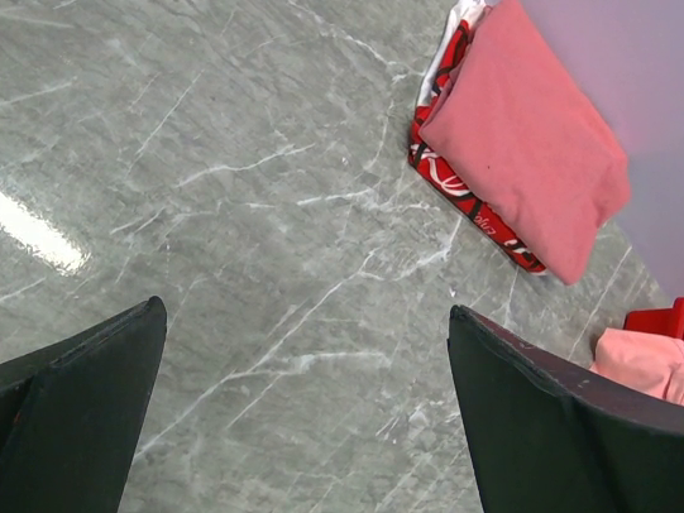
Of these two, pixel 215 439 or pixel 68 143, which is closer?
pixel 68 143

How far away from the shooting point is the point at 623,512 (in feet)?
0.211

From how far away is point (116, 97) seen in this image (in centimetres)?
33.5

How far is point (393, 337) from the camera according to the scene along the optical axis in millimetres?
459

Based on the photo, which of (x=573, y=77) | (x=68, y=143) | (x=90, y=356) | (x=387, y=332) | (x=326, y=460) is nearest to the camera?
(x=90, y=356)

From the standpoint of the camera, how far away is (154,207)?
0.344 metres

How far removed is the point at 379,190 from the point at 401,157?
4.7 cm

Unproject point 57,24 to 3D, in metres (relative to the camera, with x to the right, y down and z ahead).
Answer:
(-0.188, -0.154, 0.318)

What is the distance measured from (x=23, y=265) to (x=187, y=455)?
166mm

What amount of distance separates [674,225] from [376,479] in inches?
21.72

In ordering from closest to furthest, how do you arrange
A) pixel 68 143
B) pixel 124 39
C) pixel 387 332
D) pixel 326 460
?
1. pixel 68 143
2. pixel 124 39
3. pixel 326 460
4. pixel 387 332

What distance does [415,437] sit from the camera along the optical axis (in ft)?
1.517

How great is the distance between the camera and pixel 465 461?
0.498 meters

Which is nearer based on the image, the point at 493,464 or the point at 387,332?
the point at 493,464

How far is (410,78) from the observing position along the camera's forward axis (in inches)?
19.93

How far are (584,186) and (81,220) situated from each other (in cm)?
50.5

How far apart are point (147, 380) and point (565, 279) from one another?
51.3cm

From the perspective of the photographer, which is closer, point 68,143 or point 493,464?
point 493,464

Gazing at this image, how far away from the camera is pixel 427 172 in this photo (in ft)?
1.619

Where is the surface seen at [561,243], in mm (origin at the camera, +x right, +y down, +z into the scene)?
(235, -14, 535)

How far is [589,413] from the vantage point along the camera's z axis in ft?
0.240

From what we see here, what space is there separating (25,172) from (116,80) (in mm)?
90

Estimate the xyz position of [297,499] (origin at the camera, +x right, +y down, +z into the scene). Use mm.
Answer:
(-35, 191, 385)
